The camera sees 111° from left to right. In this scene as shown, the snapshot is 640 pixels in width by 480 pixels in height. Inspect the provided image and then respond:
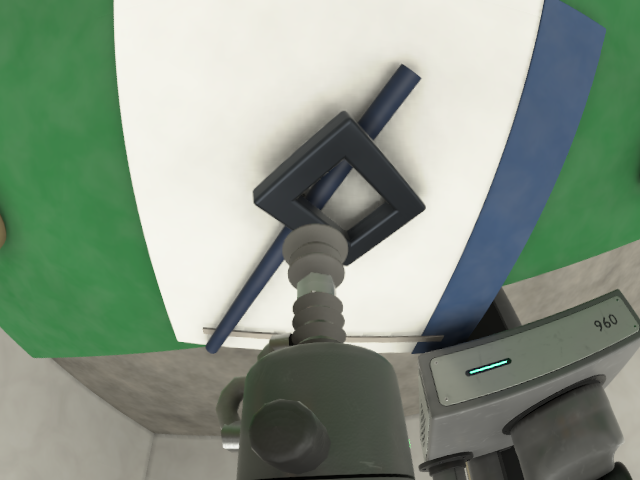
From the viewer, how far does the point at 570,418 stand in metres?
0.254

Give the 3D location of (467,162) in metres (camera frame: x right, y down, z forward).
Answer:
(0.113, -0.059, 0.231)

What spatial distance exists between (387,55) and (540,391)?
0.344 metres

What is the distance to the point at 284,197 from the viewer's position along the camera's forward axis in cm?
20.2

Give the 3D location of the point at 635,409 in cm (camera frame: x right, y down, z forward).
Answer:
(274.3, 147.4, 163.4)

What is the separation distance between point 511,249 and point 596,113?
6.24 inches

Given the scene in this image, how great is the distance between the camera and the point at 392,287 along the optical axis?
1.020 ft

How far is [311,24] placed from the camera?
6.70 inches

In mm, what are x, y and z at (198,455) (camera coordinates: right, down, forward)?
(-1171, 2077, 2554)

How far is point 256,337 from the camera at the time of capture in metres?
0.348

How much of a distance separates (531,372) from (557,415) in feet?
0.268

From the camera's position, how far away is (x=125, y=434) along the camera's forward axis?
241.5 cm

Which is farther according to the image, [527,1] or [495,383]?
[495,383]

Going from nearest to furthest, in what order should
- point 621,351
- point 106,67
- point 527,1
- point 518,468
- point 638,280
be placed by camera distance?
point 527,1
point 106,67
point 621,351
point 518,468
point 638,280

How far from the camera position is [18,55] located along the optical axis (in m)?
0.158

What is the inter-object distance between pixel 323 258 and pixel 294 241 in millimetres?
15

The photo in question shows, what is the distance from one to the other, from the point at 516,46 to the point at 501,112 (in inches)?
2.04

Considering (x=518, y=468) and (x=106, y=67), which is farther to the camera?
(x=518, y=468)

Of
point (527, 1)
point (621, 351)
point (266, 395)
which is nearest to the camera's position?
point (266, 395)

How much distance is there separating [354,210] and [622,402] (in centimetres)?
333.7

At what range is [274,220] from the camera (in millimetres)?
259

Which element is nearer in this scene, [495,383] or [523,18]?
[523,18]

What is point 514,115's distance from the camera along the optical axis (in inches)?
8.09
